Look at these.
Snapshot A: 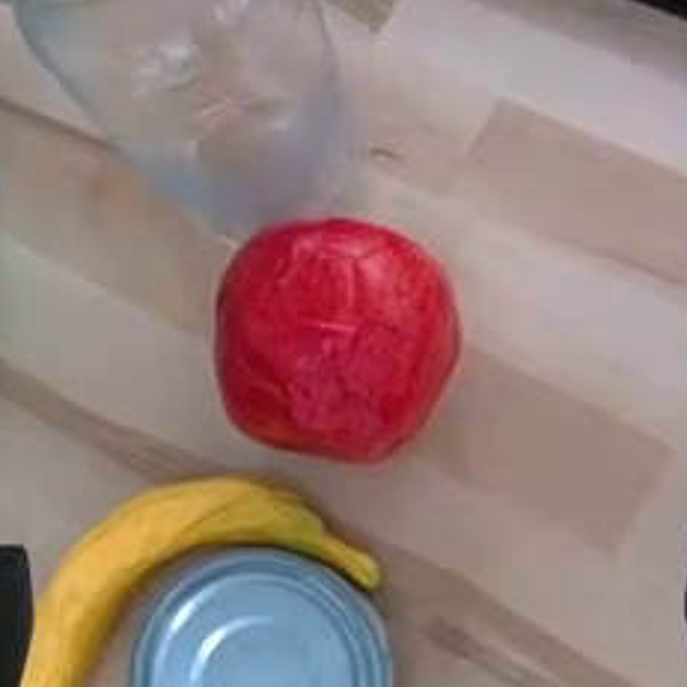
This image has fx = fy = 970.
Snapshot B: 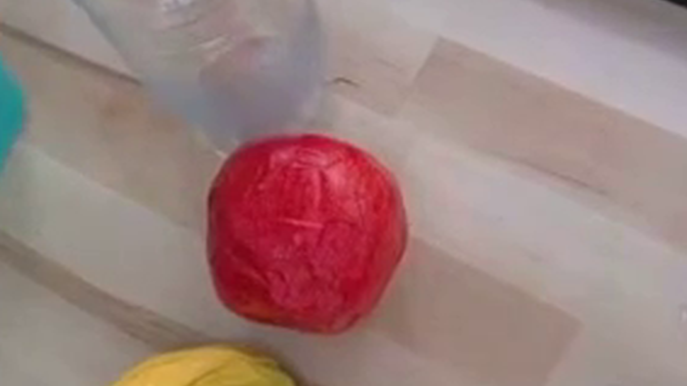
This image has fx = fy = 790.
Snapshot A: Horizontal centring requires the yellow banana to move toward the right.
